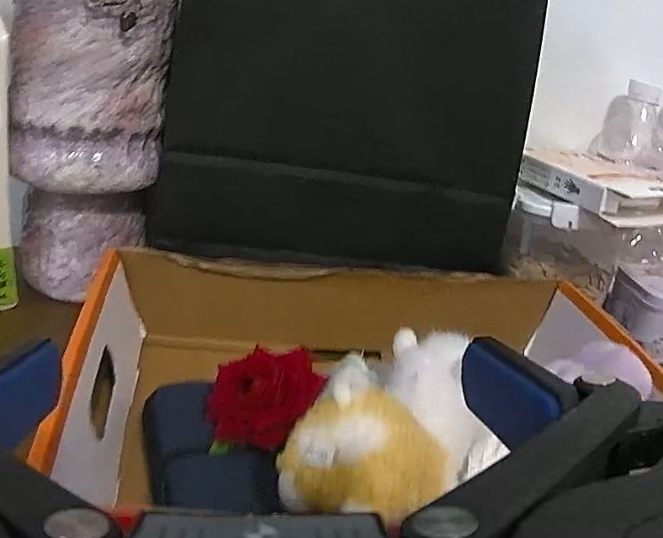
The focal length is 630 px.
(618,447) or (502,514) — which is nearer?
(502,514)

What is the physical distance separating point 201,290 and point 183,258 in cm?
2.6

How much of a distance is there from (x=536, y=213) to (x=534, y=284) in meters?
0.052

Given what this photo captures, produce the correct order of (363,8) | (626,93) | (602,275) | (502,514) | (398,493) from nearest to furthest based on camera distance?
(502,514) → (398,493) → (363,8) → (602,275) → (626,93)

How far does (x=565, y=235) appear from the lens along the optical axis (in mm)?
465

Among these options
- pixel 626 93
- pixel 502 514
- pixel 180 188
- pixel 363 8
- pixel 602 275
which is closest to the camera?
pixel 502 514

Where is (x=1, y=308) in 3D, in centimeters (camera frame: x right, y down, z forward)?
(-24.2, 3.5, 42.0)

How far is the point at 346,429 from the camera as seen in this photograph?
0.231 metres

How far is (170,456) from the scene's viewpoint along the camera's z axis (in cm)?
28.8

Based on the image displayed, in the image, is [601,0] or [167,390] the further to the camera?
[601,0]

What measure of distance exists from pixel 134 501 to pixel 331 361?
19.3 cm

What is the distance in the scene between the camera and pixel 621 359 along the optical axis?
1.068 ft

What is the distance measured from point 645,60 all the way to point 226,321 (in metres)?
0.458

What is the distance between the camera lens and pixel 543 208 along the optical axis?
0.452m

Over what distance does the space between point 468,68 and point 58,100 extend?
28.0 cm

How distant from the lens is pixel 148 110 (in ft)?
1.357

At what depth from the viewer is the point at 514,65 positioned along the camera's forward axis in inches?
16.05

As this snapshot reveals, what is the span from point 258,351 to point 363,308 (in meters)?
0.141

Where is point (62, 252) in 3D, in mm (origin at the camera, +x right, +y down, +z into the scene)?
(-198, -9, 436)

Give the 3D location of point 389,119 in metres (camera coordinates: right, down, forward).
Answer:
(0.041, -0.102, 0.424)

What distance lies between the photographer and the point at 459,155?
0.434 m

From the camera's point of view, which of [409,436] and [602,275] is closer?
[409,436]

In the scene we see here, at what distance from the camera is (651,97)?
516mm
